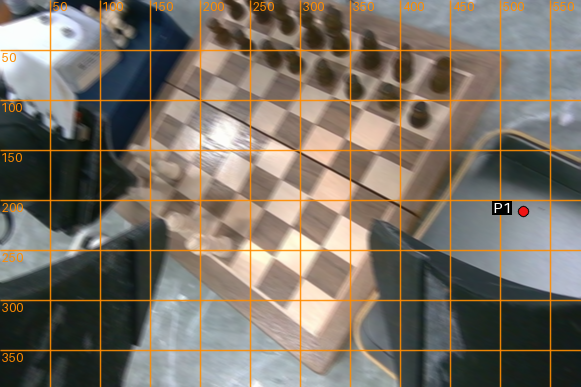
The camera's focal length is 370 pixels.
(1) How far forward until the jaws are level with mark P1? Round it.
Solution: 8 cm
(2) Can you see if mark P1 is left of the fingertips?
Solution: No
